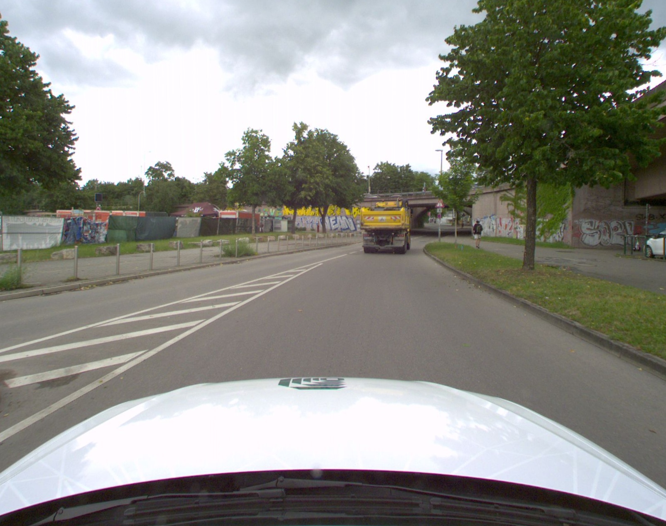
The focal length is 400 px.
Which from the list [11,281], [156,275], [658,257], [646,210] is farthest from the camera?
[646,210]

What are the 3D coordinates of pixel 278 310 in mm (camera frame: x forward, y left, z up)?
(7536, 1048, -843)

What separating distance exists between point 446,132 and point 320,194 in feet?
98.5

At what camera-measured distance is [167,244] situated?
25134 mm

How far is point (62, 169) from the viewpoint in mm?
15832

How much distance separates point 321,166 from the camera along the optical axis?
147ft

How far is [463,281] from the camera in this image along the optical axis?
38.7ft

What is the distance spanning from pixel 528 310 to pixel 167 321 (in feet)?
20.9

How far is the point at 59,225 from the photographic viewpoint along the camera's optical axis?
2187 cm

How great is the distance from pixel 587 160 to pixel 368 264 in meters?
9.17

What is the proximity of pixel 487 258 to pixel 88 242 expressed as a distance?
74.6 feet

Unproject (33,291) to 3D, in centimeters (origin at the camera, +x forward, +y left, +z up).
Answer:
(861, 670, -62)

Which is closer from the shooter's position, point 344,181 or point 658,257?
point 658,257

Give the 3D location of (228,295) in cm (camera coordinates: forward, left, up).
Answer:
(903, 239, -71)

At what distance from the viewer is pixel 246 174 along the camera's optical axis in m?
35.1

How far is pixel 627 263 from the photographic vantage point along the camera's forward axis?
16.8 metres

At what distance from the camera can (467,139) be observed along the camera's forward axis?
1219 cm

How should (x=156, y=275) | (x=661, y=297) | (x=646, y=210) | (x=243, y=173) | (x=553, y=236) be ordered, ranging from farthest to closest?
(x=243, y=173)
(x=553, y=236)
(x=646, y=210)
(x=156, y=275)
(x=661, y=297)

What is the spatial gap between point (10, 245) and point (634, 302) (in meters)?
24.7

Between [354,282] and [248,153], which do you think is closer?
[354,282]

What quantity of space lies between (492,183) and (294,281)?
6.76 metres

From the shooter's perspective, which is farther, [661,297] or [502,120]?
[502,120]

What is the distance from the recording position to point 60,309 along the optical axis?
7232mm
